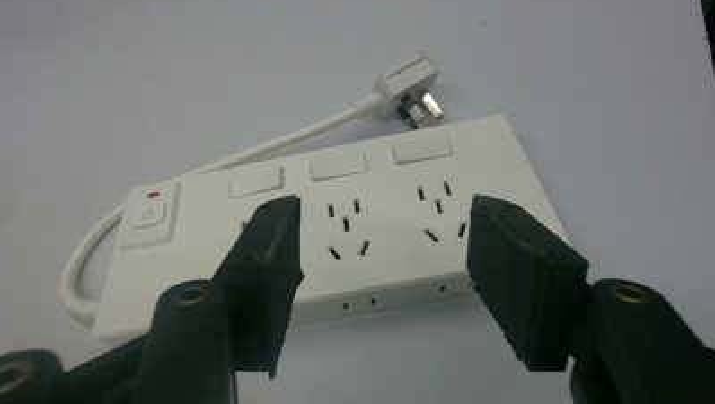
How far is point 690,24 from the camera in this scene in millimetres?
270

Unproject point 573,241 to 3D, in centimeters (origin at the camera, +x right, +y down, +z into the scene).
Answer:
(10.6, 1.9, 19.3)

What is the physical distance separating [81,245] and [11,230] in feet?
0.220

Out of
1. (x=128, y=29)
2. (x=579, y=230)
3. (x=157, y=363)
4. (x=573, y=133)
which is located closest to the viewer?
(x=157, y=363)

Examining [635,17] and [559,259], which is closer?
[559,259]

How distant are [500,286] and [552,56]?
0.241 metres

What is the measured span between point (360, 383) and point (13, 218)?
254mm

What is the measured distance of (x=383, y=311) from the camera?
0.608ft

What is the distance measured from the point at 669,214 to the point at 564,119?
0.076 m

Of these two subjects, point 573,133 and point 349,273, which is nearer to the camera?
point 349,273

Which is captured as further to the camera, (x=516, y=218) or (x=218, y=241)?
(x=218, y=241)

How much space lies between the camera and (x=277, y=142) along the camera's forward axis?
23.0 centimetres

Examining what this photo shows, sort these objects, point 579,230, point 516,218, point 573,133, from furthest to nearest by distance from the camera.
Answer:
point 573,133 > point 579,230 > point 516,218

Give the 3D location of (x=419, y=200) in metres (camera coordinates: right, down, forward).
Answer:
(0.030, -0.001, 0.188)

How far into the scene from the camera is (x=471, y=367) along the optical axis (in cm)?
16.7

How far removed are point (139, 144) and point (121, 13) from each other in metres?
0.217

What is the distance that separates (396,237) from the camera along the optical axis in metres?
0.178

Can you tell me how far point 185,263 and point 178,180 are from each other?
5.5cm

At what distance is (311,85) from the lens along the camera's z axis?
11.31 inches

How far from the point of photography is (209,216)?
199mm

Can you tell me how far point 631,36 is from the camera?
0.889 ft

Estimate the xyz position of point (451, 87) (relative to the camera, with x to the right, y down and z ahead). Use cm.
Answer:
(6.4, -7.8, 26.6)

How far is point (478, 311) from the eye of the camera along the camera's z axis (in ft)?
0.590
